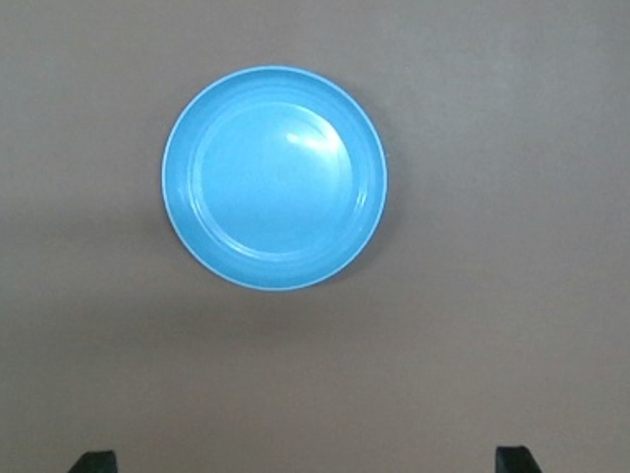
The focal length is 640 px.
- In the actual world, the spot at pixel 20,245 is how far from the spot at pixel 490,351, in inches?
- Roughly 17.7 in.
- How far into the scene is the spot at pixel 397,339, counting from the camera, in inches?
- Looks like 23.6 in.
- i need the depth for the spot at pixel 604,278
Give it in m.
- Around 0.582 m.
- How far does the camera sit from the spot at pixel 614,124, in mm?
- 564 mm, roughly.
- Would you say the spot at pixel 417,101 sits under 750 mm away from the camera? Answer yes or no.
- yes
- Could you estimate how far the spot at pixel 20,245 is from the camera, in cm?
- It's 60.7 cm away.
